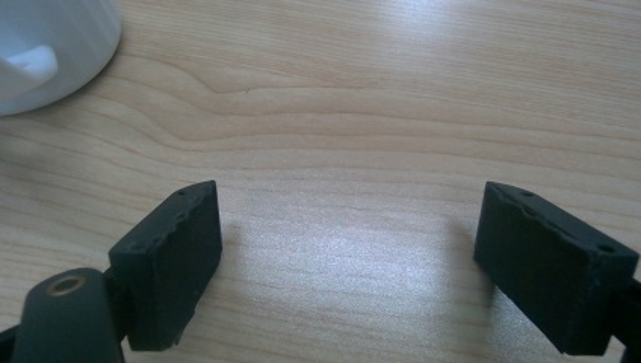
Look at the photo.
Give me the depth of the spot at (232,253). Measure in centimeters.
10.3 centimetres.
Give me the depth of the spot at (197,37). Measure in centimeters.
15.1 centimetres.
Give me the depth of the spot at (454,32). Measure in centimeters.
15.1 centimetres.
